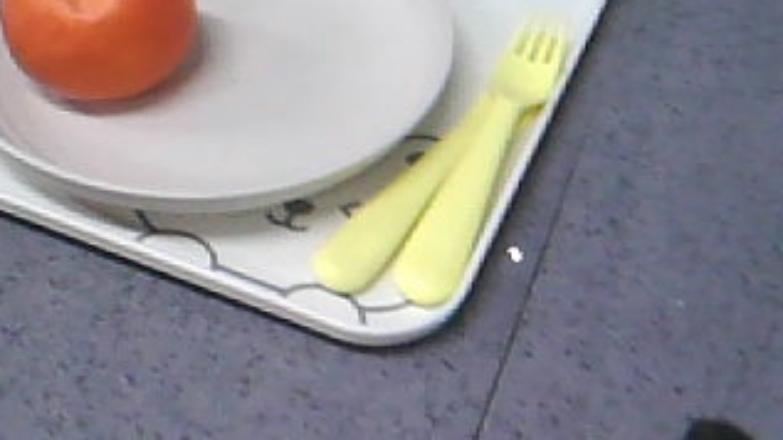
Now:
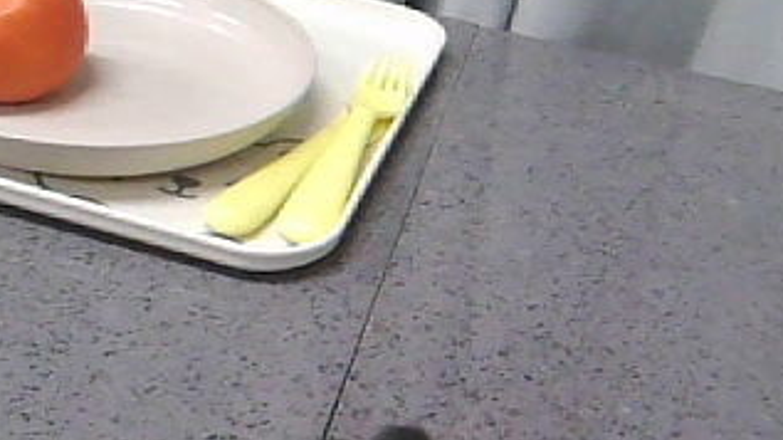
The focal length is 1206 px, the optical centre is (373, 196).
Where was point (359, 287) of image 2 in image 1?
[481, 361]
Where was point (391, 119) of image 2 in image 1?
[540, 105]
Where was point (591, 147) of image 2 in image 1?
[773, 129]
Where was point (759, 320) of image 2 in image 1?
out of view
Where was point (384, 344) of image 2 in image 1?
out of view
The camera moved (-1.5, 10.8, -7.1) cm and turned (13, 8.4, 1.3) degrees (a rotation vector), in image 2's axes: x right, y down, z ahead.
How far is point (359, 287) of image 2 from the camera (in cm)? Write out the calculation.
Match in image 1: (481, 361)
Lens distortion: small
Corrected for the turn = (481, 361) rotated by (-13, -8.4, -1.3) degrees = (311, 653)
Shift in y = 653 − 287 = 366 px
Pixels from centre = 653 − 196 = 457 px
Depth = (focal length × move down − pixels from centre × move ahead) / shift = (1206 × 10.8 − 457 × (-7.1)) / 366 = (13024.8 − (-3244.7)) / 366 = 16269.5 / 366 = 44.5 cm
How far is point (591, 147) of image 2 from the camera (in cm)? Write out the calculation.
Match in image 1: (773, 129)
Lens distortion: small
Corrected for the turn = (773, 129) rotated by (-13, -8.4, -1.3) degrees = (589, 396)
Shift in y = 396 − 147 = 249 px
Pixels from centre = 396 − 196 = 200 px
Depth = (focal length × move down − pixels from centre × move ahead) / shift = (1206 × 10.8 − 200 × (-7.1)) / 249 = (13024.8 − (-1420)) / 249 = 14444.8 / 249 = 58.0 cm
